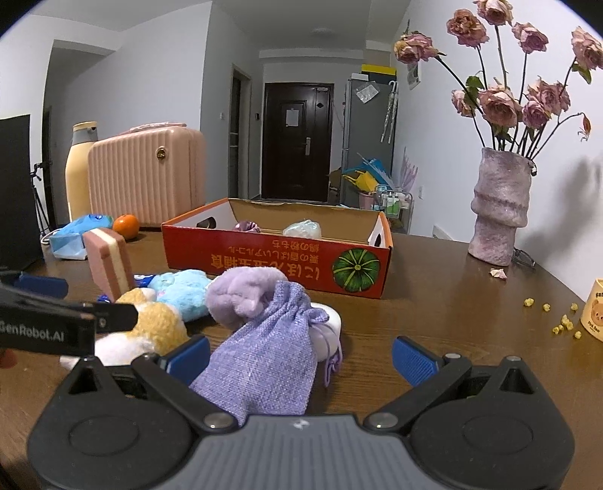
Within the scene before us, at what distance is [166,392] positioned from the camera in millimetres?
63

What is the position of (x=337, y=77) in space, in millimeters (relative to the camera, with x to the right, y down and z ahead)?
(579, -3248, 3828)

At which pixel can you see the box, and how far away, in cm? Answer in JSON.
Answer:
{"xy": [279, 260], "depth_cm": 35.9}

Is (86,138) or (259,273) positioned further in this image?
(86,138)

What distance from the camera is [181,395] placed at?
0.207ft

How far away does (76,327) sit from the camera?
0.293ft

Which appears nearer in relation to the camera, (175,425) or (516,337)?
(175,425)

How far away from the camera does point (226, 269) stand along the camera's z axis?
1.261 ft

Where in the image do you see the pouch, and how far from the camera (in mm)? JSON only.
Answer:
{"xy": [264, 358], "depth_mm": 183}

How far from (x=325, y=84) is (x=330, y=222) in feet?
14.977

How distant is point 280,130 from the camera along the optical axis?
172.56 inches

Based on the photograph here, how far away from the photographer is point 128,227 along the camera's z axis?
0.511 m

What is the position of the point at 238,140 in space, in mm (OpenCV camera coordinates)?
(-943, -1943, 3746)

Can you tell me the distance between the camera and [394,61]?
8.121ft

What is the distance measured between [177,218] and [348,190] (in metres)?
2.734

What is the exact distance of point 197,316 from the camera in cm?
28.5

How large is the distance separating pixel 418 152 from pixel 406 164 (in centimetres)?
37.7

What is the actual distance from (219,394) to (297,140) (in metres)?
4.853
